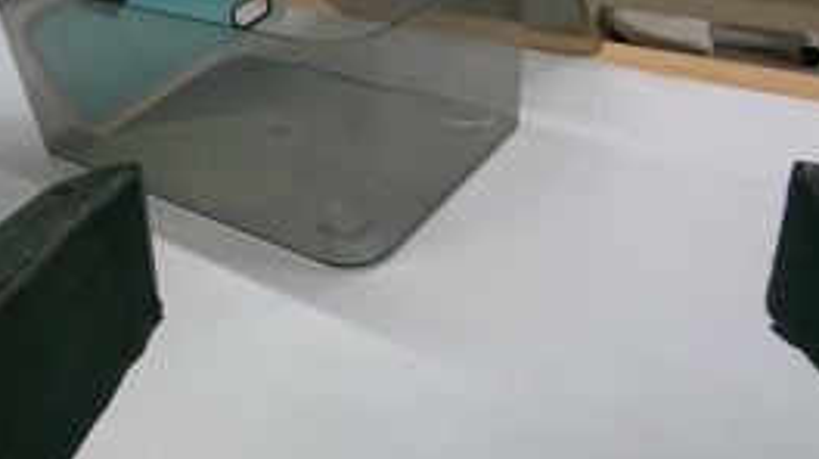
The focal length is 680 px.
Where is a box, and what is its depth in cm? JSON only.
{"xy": [308, 122], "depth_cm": 24.3}
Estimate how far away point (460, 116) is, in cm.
30.2
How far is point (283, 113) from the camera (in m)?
0.25
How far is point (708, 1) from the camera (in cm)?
136.3
